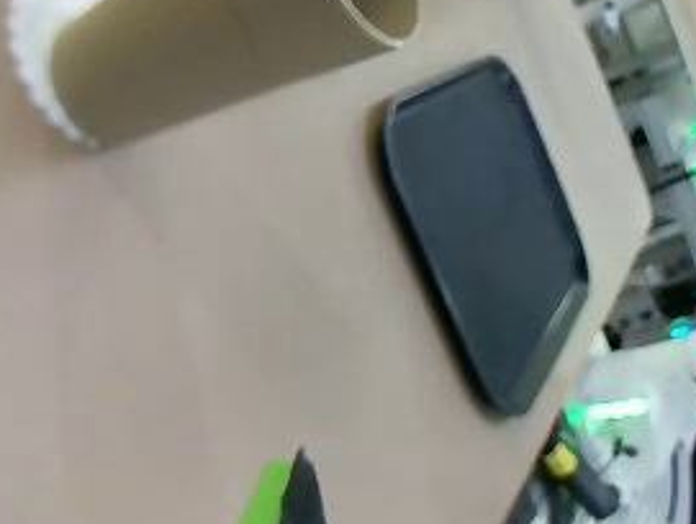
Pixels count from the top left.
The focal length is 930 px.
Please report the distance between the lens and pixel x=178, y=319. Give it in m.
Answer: I'd estimate 0.454 m.
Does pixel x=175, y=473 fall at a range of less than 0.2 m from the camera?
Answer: no
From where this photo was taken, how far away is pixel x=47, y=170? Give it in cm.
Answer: Roughly 40.7 cm from the viewpoint.
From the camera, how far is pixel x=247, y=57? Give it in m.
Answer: It's 0.369 m away.
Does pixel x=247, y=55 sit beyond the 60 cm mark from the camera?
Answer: no
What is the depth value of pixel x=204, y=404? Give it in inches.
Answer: 17.8 in or so.
